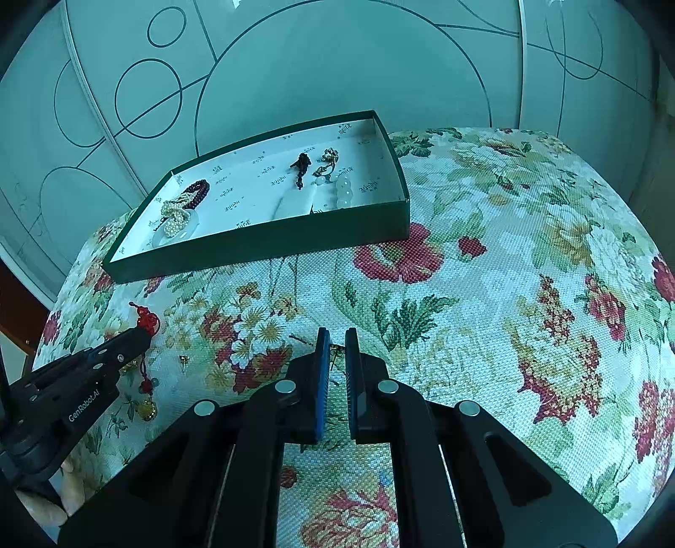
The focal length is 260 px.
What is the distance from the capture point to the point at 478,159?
0.787 feet

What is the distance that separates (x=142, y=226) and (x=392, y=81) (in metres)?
0.406

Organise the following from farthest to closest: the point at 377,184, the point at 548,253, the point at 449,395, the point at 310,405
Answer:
the point at 377,184 > the point at 548,253 > the point at 449,395 > the point at 310,405

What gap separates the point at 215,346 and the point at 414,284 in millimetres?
139

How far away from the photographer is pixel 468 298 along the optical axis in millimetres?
145

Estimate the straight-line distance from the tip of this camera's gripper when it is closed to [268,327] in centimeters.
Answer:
5.7

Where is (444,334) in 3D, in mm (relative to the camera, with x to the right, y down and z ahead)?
(59, 35, 134)

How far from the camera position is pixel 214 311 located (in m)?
0.178

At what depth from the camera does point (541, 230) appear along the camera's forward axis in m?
0.163

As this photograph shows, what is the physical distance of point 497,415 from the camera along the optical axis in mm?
98

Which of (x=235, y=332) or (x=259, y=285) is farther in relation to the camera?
(x=259, y=285)

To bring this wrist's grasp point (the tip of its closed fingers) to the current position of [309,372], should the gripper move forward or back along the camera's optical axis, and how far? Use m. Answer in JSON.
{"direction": "back", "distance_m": 0.040}

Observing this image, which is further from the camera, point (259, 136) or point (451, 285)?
point (259, 136)

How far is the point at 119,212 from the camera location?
432mm

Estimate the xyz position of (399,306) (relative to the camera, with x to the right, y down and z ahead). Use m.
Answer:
(0.037, 0.020, 0.153)

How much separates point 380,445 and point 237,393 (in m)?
0.087

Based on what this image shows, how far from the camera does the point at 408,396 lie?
72 mm

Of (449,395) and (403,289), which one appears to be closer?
(449,395)

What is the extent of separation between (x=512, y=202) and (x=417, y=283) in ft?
0.426

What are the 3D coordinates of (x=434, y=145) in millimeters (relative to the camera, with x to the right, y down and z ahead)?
(116, -152, 272)

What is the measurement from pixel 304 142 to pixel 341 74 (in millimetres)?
116

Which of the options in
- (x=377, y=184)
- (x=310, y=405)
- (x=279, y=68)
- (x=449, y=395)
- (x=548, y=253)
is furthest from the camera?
(x=279, y=68)

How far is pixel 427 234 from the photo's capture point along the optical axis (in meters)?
0.184

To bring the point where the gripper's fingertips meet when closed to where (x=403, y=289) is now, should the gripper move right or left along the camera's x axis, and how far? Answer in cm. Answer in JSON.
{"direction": "right", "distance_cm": 4.0}

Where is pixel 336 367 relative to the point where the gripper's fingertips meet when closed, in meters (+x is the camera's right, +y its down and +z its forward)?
(-0.002, 0.016, 0.007)

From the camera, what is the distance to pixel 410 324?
0.470ft

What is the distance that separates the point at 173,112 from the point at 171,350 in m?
0.371
